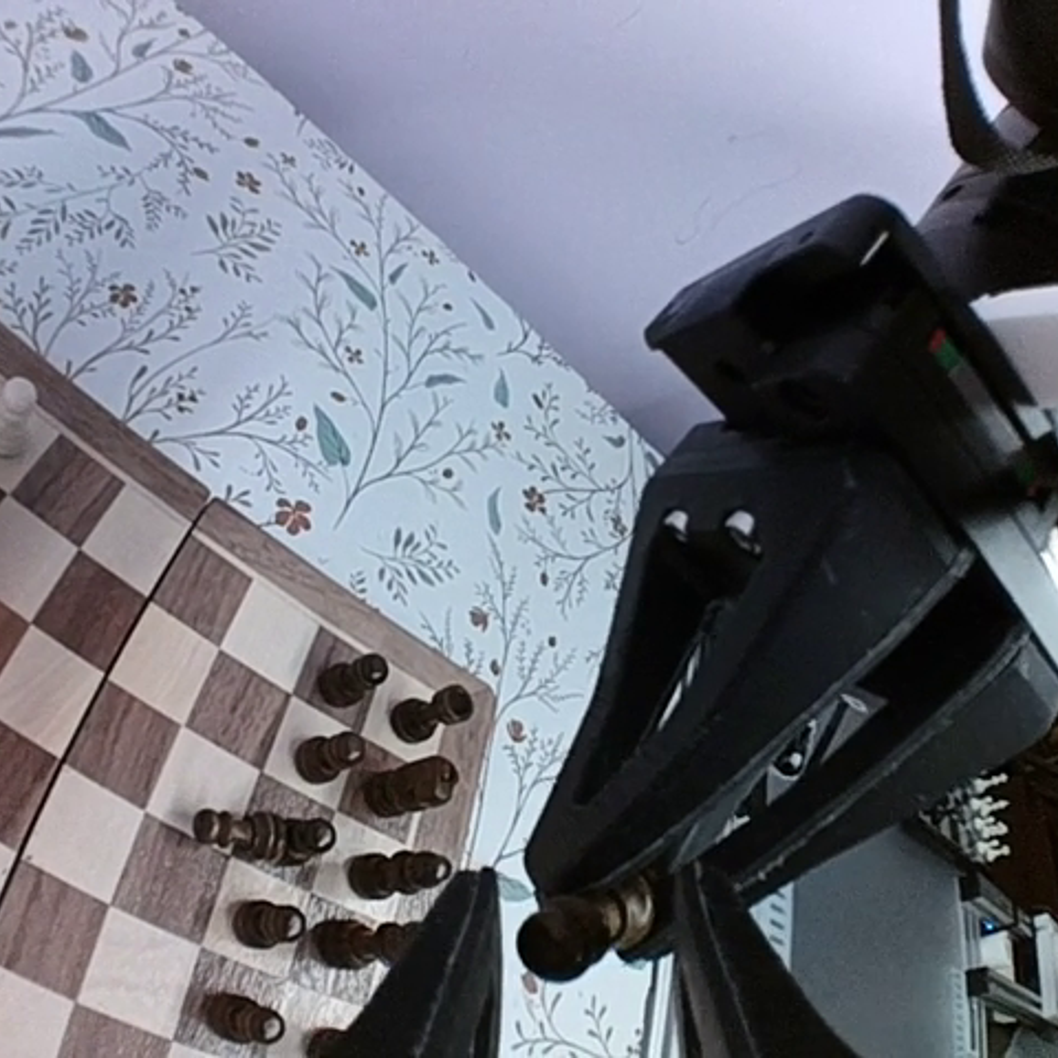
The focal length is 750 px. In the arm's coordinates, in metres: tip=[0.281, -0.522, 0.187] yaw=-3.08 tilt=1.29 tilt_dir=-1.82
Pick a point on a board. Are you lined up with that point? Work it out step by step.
Board: pixel (60, 904)
Spot straight below the gripper: (586, 899)
Gap right in the image ≈ -0.043 m
Gap up in the image ≈ -0.003 m
Image right, in the arm's axes = (cos(yaw), sin(yaw)) = (cos(-3.08), sin(-3.08)) = (-0.998, -0.062)
Image up, in the arm's axes = (-sin(yaw), cos(yaw)) = (0.062, -0.998)
Move = gap right × image right + gap up × image up = -0.043 × (-0.998, -0.062) + (-0.003) × (0.062, -0.998) = (0.043, 0.006) m
New position = tip + move = (0.281, -0.522) + (0.043, 0.006) = (0.324, -0.516) m
Length of the move = √(0.043² + 0.006²) = 0.043 m
Lined up (within 0.02 m)? 0.043 ≥ 0.02, so no
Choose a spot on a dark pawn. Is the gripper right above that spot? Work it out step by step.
Dark pawn: pixel (413, 717)
Spot straight below the gripper: (586, 899)
Gap right in the image ≈ 0.058 m (measured in the arm's xy plane; from this camera angle, the point appears left of the landing spot)
Gap up in the image ≈ 0.095 m
Image right, in the arm's axes = (cos(yaw), sin(yaw)) = (cos(-3.08), sin(-3.08)) = (-0.998, -0.062)
Image up, in the arm's axes = (-sin(yaw), cos(yaw)) = (0.062, -0.998)
Move = gap right × image right + gap up × image up = 0.058 × (-0.998, -0.062) + 0.095 × (0.062, -0.998) = (-0.052, -0.098) m
New position = tip + move = (0.281, -0.522) + (-0.052, -0.098) = (0.229, -0.620) m
Length of the move = √((-0.052)² + (-0.098)²) = 0.111 m
Lined up (within 0.02 m)? 0.111 ≥ 0.02, so no
